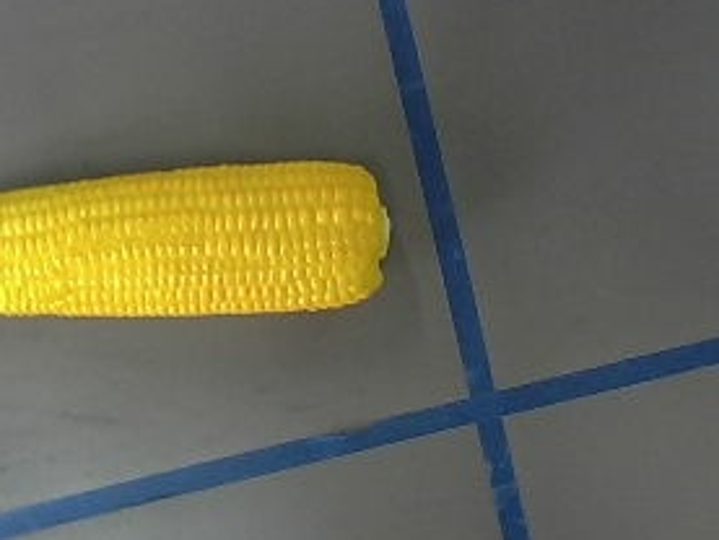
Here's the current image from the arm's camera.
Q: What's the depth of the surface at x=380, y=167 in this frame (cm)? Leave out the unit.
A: 44.7
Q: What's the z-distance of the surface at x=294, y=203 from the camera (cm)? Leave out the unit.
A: 39.9
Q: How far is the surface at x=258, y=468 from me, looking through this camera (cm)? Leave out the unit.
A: 44.0
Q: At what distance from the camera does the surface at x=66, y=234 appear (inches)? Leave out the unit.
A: 15.4
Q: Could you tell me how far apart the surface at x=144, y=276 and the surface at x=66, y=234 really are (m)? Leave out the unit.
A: 0.029
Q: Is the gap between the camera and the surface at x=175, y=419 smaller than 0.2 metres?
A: No
